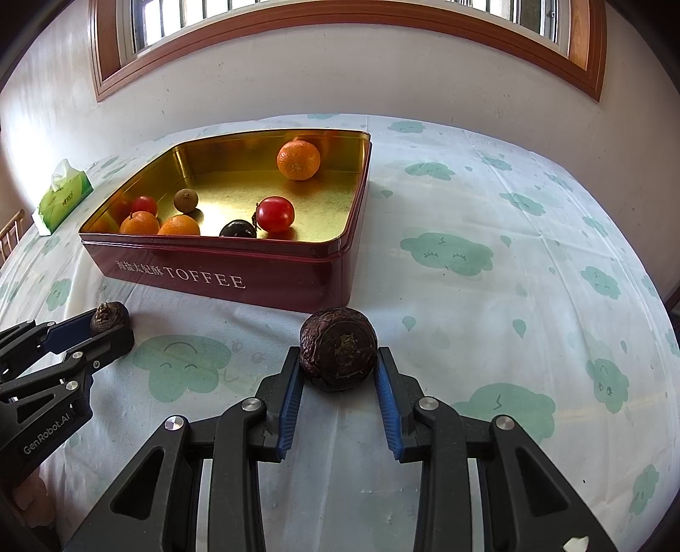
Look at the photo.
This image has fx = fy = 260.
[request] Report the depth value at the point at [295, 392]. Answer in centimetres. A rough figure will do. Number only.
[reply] 9
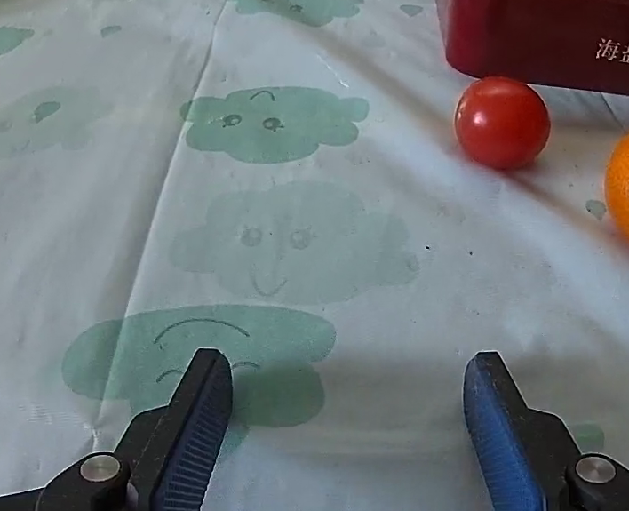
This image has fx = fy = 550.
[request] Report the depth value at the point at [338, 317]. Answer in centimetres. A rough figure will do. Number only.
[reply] 14
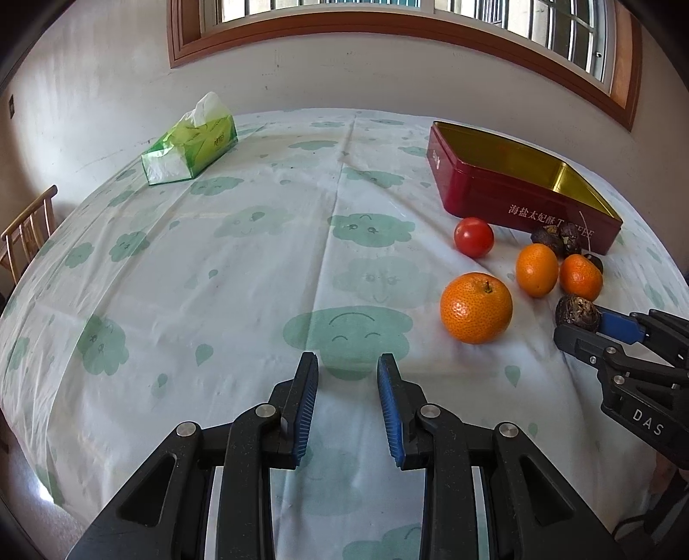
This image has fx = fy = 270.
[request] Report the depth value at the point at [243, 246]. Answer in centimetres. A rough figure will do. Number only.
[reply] 19
